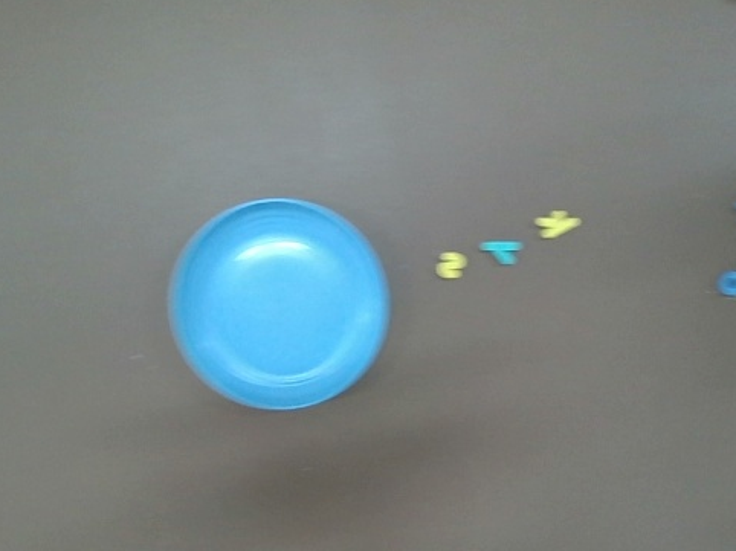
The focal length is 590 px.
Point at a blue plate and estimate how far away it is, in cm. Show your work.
Position in the image: (277, 302)
Opposite edges: (168, 303), (388, 303)
Span in pixels = 388 - 168 = 220 px
Physical span ≈ 20.4 cm
Depth = focal length * physical span / span in pixels = 590 * 20.4 / 220 = 54.7 cm
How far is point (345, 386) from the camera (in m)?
0.573
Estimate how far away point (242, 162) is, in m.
0.549
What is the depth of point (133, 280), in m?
0.561
